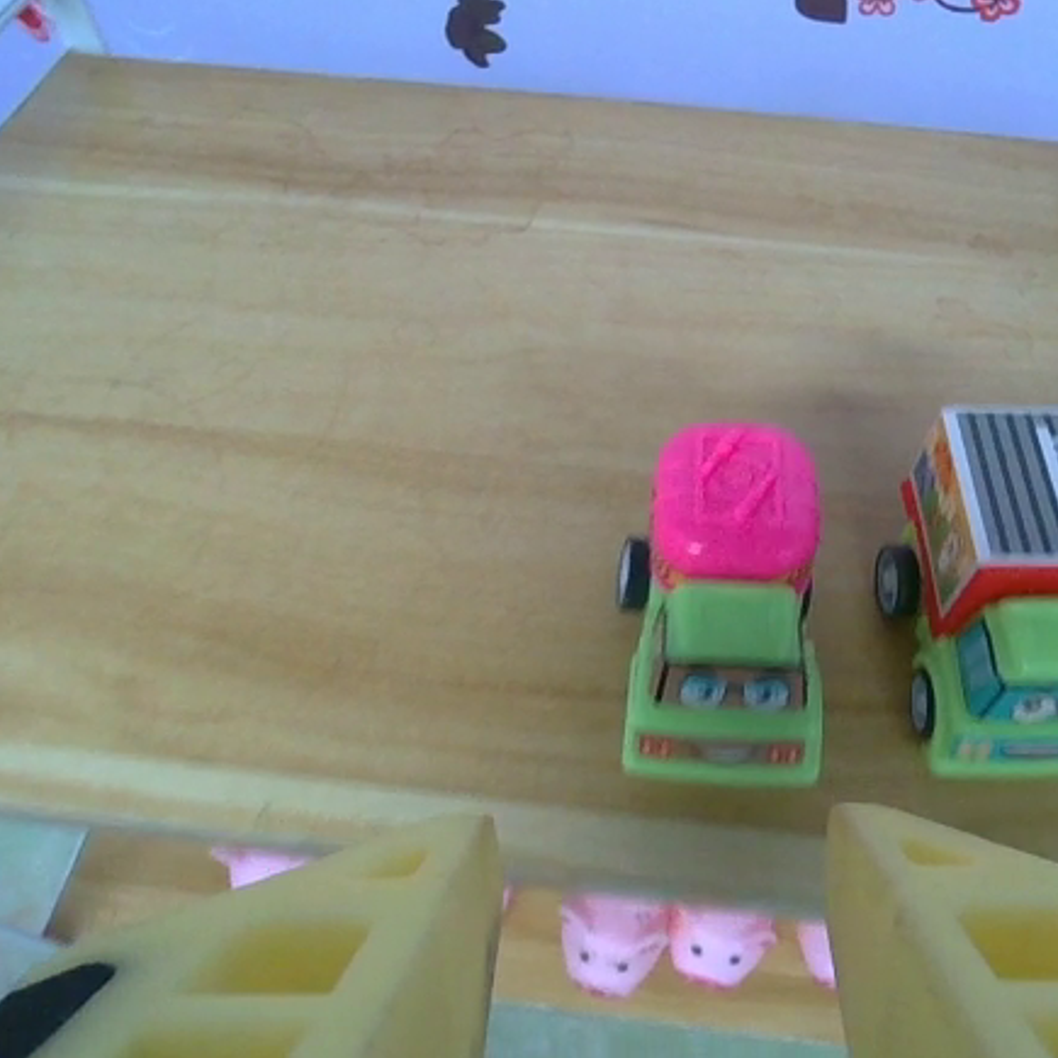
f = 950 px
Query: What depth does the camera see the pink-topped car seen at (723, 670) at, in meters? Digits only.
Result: 0.133
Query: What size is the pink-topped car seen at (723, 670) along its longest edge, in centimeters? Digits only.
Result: 5.5
